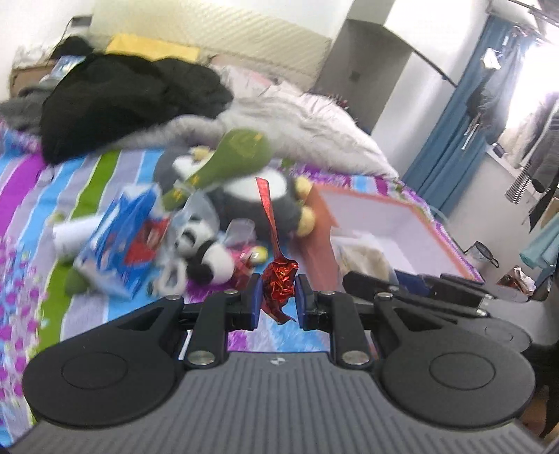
I want to know how far the point at (289, 38) is from the camera. 1647 mm.
Work out how far the point at (374, 37) is from the camera's viewpoint. 1738 mm.
Judging by depth only, is the point at (376, 190) nearer to the viewer than the point at (457, 169)? Yes or no? Yes.
